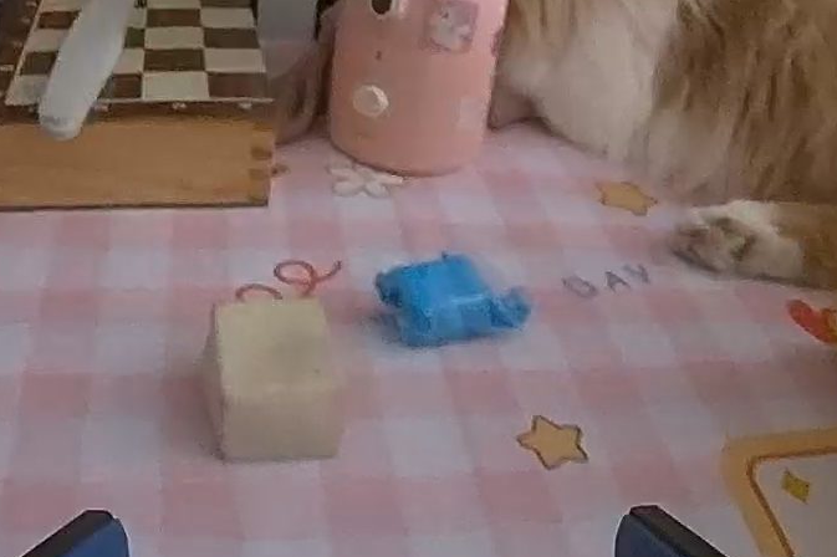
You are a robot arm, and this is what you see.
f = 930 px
Prompt: Is it left or right that the chessboard box @ column 139, row 151 needs to move in order to be horizontally centred in the image?
Response: Right

Prompt: Relative to the cat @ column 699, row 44, is the chessboard box @ column 139, row 151 on the left or the right in the image?
Response: Left

Prompt: I need the cat at the block @ column 271, row 369. Do I move it left or right in the picture?
Response: Left

Prompt: Is the width of the block @ column 271, row 369 small enough for fingers that open to 0.02 metres? Write 1 for yes and 0 for no.
Response: 0

